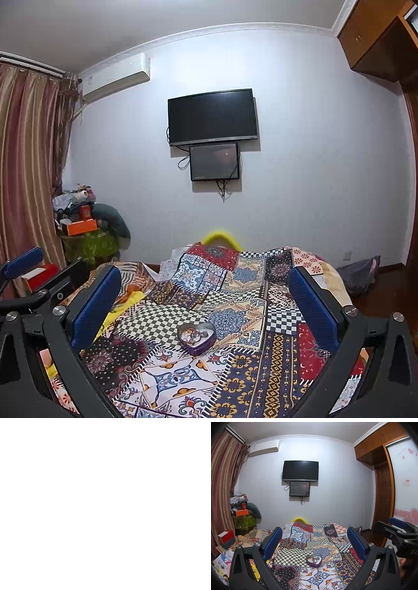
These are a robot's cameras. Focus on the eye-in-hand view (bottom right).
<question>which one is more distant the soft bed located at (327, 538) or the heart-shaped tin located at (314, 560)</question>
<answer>soft bed</answer>
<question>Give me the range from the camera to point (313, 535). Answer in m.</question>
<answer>0.82</answer>
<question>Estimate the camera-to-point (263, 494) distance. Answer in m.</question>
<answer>1.45</answer>
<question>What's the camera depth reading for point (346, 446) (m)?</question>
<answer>1.61</answer>
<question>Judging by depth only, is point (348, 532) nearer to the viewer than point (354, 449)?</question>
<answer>Yes</answer>
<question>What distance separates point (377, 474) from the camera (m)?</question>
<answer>1.64</answer>
